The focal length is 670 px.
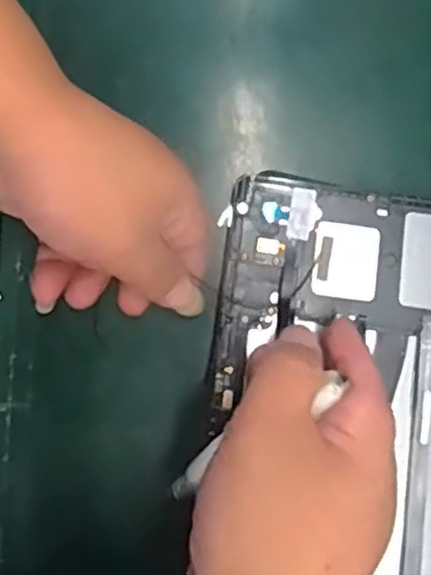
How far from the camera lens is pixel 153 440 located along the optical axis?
0.316 metres

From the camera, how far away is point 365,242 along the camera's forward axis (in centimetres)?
30.0

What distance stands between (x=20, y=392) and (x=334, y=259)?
0.154 metres

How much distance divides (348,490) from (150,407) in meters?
0.112

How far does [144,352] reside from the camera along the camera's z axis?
0.315 m

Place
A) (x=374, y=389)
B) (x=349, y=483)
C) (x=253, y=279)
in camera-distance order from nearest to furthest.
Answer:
1. (x=349, y=483)
2. (x=374, y=389)
3. (x=253, y=279)

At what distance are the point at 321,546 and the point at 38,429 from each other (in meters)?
0.147

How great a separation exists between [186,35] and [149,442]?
191 mm

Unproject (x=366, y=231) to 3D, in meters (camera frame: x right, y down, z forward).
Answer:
(0.067, -0.026, 0.300)

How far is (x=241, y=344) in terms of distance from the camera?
0.299 metres

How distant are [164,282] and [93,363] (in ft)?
0.194

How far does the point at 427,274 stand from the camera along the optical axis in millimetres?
301

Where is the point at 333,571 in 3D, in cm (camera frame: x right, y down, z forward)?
(3.5, 8.3, 22.1)

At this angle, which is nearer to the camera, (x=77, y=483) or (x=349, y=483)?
(x=349, y=483)

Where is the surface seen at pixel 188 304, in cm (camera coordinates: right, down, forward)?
(-1.2, 0.6, 29.5)

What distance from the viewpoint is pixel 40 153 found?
230 mm

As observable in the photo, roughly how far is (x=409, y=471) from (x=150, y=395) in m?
0.115

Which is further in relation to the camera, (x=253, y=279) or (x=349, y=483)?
(x=253, y=279)

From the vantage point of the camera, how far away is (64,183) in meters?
0.238

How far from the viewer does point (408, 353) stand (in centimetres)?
30.0

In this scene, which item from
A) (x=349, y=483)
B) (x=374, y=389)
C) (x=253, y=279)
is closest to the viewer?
(x=349, y=483)

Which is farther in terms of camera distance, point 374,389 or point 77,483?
point 77,483

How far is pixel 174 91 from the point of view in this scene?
1.046 ft
